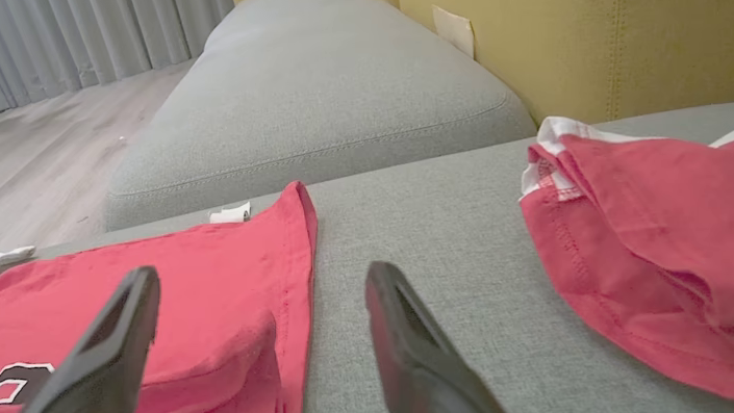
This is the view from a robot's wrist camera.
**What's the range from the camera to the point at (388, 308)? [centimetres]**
9.6 cm

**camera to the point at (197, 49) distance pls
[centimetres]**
360.5 cm

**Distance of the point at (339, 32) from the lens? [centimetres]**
104.4 cm

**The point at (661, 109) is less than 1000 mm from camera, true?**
Yep

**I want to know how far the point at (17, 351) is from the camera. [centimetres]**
26.0 cm

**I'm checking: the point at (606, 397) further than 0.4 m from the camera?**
Nope

